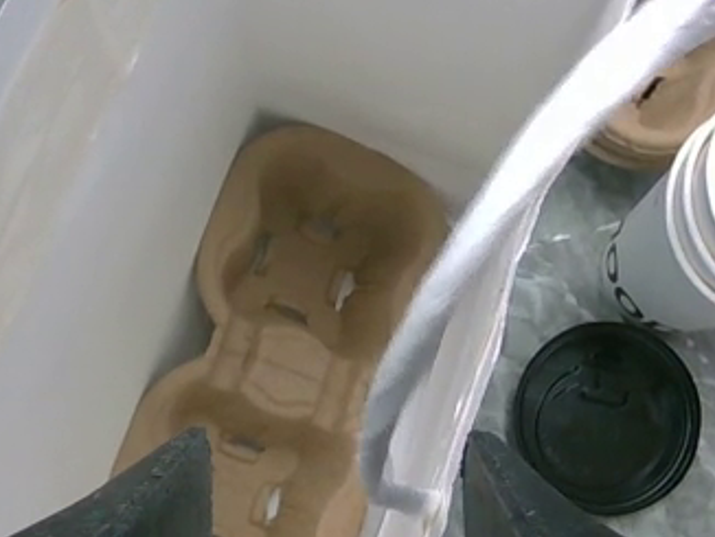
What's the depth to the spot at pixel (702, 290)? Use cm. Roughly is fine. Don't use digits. Thirty-two centimetres
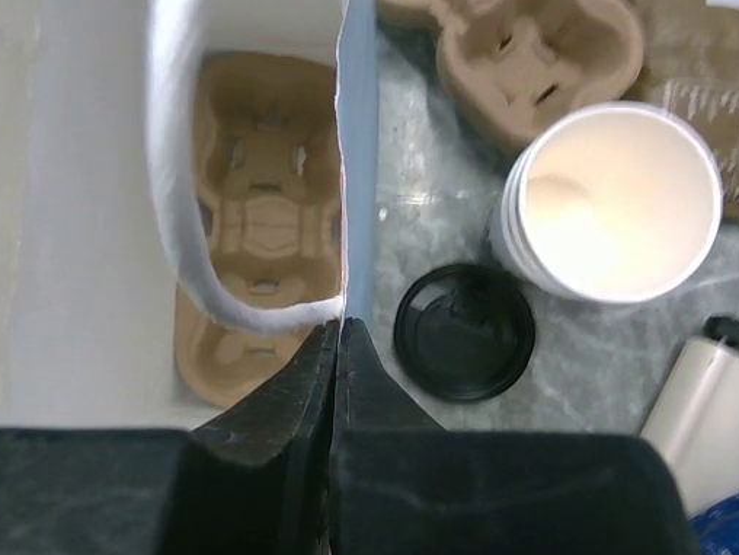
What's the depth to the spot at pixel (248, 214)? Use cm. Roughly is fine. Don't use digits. Thirty-four centimetres
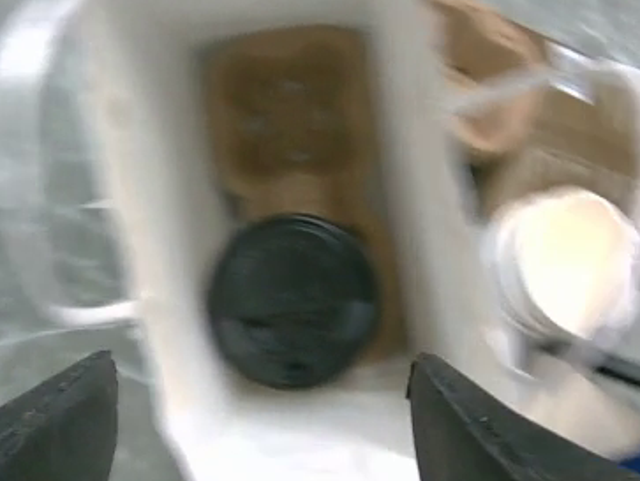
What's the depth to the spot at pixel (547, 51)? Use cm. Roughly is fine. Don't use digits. Sixty centimetres
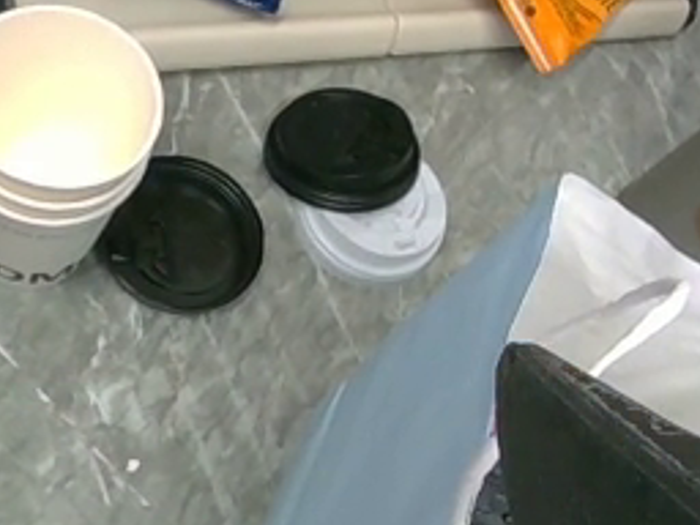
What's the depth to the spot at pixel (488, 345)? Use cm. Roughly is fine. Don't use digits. Thirty-three centimetres
